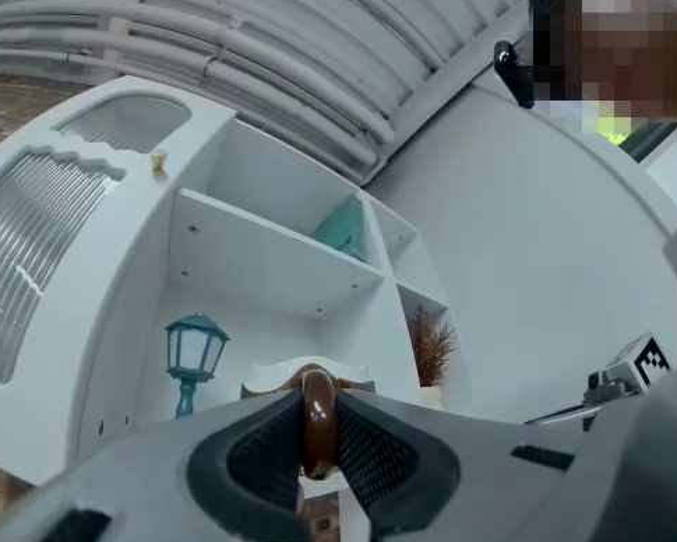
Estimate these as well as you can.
<question>Does the surface at (281, 317) or the surface at (288, 287) sit farther from the camera?</question>
<answer>the surface at (281, 317)</answer>
<question>Hey, which is nearer the camera, the surface at (288, 421) or the surface at (448, 285)?</question>
<answer>the surface at (288, 421)</answer>
<question>Which is farther out, the surface at (415, 337) or the surface at (405, 115)?</question>
<answer>the surface at (405, 115)</answer>
<question>How far is it from the surface at (415, 337) over to the surface at (427, 194), in mm?</question>
<answer>894 millimetres</answer>
<question>How far does the surface at (427, 194) lie from the point of view of this shot, in mm?</question>
<answer>1087 millimetres</answer>
<question>what's the real distance the surface at (405, 115) to the surface at (288, 287)
(in mm)</question>
<answer>1442 millimetres</answer>
<question>Distance between the surface at (448, 285) and the surface at (288, 421) please
(in mm)</question>
<answer>894 millimetres</answer>
